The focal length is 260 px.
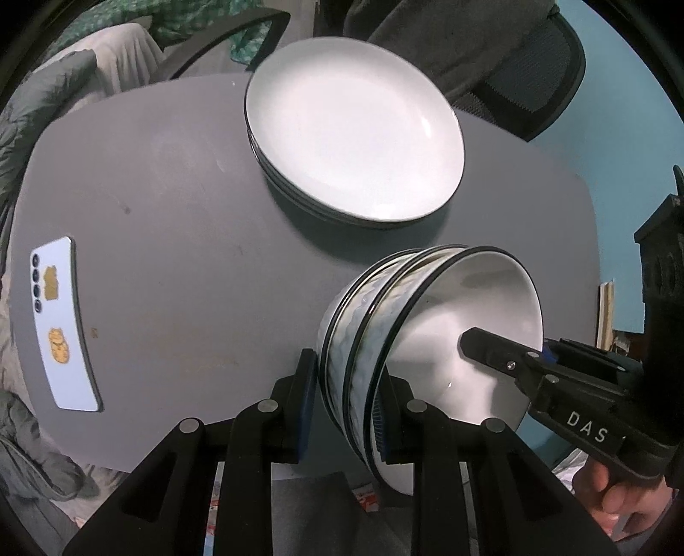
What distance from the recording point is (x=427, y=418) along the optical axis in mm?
65

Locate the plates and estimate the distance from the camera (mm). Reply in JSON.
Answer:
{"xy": [355, 133], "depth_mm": 169}

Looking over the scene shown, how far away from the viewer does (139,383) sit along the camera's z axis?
12.7 centimetres

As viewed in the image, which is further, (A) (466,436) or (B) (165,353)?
(B) (165,353)

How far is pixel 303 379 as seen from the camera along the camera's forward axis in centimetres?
9.3

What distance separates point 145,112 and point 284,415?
0.227m

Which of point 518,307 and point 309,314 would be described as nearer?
point 518,307

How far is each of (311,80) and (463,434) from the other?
235 mm

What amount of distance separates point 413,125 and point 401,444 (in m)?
0.216

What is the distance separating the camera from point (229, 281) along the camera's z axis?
148 mm

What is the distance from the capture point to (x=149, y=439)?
0.411ft

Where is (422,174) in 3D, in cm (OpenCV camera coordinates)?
(6.1, -8.5, 17.6)

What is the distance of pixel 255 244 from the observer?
15.3 centimetres

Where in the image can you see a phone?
(64, 325)

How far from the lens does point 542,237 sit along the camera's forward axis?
0.784ft

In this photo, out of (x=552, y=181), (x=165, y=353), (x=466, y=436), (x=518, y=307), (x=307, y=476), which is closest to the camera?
(x=466, y=436)

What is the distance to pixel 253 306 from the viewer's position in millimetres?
152

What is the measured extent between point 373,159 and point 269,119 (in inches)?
3.08

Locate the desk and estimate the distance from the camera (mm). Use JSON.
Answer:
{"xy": [171, 214], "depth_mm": 137}

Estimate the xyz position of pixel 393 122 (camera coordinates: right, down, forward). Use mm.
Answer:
(43, -132, 178)

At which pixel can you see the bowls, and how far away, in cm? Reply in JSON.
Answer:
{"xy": [428, 334], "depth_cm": 14.3}
